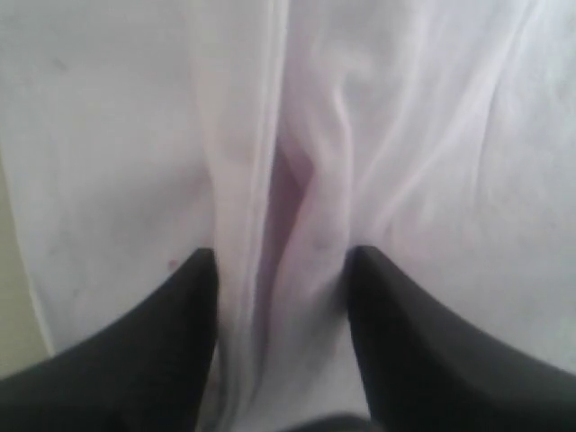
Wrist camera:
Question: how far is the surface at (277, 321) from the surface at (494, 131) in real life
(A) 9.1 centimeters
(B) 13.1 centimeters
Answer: (A) 9.1 centimeters

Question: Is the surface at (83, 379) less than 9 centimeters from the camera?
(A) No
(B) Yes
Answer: (B) Yes

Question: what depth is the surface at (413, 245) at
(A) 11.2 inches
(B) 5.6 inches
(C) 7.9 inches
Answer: (B) 5.6 inches

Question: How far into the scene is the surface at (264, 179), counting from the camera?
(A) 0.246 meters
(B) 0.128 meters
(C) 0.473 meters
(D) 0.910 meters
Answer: (B) 0.128 meters

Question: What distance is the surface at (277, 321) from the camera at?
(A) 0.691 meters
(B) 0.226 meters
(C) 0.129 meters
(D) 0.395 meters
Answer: (C) 0.129 meters

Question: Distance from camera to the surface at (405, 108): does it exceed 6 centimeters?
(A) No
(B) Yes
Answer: (B) Yes

